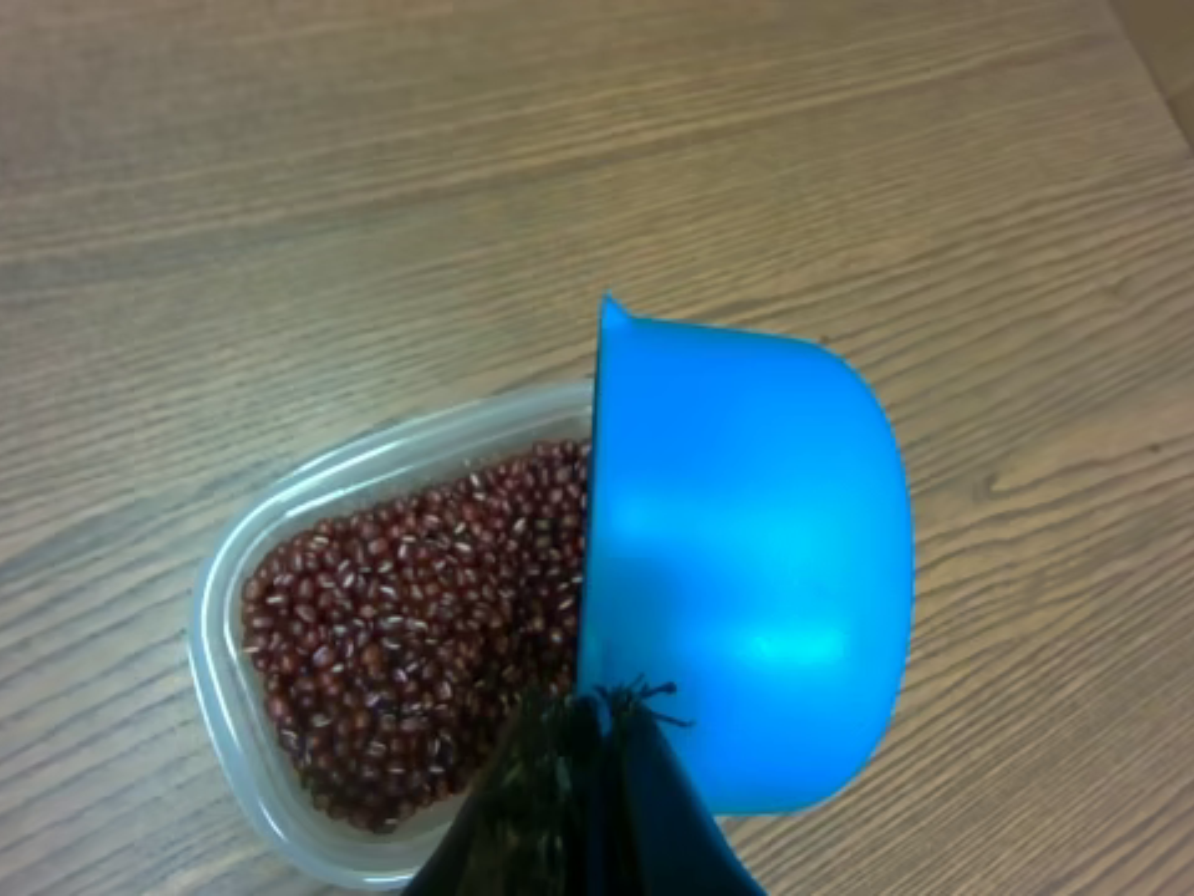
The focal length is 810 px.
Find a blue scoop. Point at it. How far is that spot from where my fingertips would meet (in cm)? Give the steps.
Where the fingertips would meet: at (602, 740), depth ≈ 9.5 cm
Blue scoop: at (752, 568), depth ≈ 10.6 cm
Forward = object depth - fingertip depth = 10.6 - 9.5 = 1.1 cm
Right of the fingertips ≈ 2.0 cm
Down from the fingertips ≈ -1.8 cm
Straight-line distance = √(forward² + right² + down²) = √(1.1² + 2.0² + (-1.8)²) = 2.9 cm
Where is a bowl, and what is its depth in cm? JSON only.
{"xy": [421, 451], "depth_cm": 24.3}
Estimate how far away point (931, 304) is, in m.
0.393
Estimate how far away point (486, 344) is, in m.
0.324
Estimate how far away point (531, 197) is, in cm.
34.5
